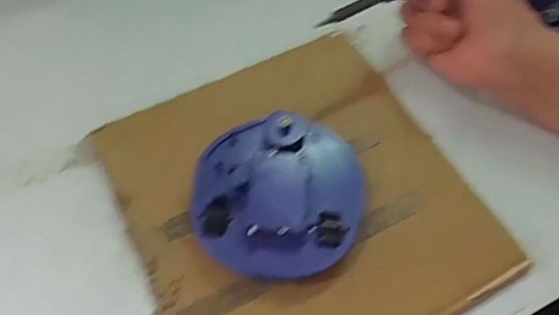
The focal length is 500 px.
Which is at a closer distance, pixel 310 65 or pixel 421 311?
pixel 421 311

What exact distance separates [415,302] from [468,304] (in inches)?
1.28

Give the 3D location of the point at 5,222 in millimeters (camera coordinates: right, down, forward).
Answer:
(-182, 43, 337)

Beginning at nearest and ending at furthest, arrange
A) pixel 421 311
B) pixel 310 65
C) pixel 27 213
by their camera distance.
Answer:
pixel 421 311, pixel 27 213, pixel 310 65

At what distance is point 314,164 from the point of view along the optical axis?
0.323 m

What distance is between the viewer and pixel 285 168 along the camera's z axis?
320 mm

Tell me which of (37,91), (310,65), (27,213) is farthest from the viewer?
(37,91)

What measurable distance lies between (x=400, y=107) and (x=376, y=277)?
0.429ft

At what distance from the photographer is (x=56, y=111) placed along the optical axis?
48.2 cm

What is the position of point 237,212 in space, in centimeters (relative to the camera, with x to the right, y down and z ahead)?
(-2.6, 3.4, 31.4)

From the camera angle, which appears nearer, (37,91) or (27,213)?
(27,213)

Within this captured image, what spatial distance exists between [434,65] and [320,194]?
140 millimetres

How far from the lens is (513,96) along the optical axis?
1.143ft

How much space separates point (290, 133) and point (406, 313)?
0.132 metres

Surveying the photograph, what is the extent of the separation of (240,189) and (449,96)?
0.173 meters

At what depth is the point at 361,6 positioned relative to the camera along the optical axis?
1.094ft

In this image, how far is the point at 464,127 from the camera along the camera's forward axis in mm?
367

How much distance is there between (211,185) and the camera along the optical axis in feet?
1.070

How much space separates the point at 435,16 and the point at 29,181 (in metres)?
0.305

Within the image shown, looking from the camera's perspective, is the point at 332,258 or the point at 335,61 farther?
the point at 335,61

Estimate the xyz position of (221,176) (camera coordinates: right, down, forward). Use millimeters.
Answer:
(-38, 12, 327)

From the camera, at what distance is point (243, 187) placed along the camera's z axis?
0.316 metres

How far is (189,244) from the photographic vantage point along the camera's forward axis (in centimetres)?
31.3
